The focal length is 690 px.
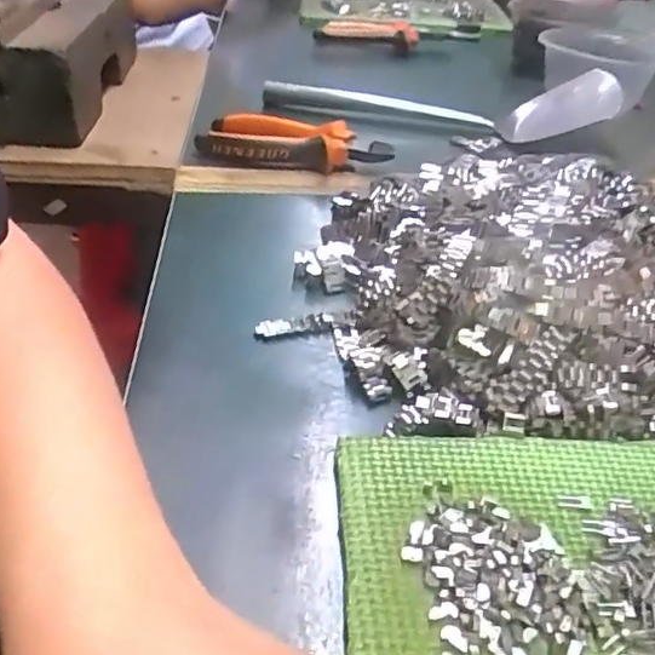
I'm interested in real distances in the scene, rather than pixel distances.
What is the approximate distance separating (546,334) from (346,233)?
0.17 metres

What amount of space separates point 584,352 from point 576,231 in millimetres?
92

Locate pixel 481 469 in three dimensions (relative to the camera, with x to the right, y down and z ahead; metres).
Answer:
(0.067, 0.061, 0.300)

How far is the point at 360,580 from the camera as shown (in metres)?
0.26

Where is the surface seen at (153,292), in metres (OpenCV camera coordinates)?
(-0.101, -0.020, 0.402)

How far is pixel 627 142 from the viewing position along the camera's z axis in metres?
0.61

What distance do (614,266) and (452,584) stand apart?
210 millimetres

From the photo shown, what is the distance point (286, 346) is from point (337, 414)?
0.06 metres

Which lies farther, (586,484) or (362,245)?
(362,245)

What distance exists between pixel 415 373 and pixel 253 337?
93mm

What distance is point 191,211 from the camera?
0.49m

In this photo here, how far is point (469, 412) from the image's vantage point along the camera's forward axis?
12.76 inches

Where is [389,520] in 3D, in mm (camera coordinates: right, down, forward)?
(25, 77, 275)

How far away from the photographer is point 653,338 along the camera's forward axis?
0.36 metres

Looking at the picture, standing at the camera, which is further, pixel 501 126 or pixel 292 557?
pixel 501 126

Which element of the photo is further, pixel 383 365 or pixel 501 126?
pixel 501 126

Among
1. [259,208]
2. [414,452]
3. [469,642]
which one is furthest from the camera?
[259,208]

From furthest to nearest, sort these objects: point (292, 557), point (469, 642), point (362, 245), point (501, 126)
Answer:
1. point (501, 126)
2. point (362, 245)
3. point (292, 557)
4. point (469, 642)

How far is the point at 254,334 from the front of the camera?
1.239ft

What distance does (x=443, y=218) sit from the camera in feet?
1.38

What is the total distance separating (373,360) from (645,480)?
133 millimetres

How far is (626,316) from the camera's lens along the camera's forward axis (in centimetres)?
35.4

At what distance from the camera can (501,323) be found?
334mm
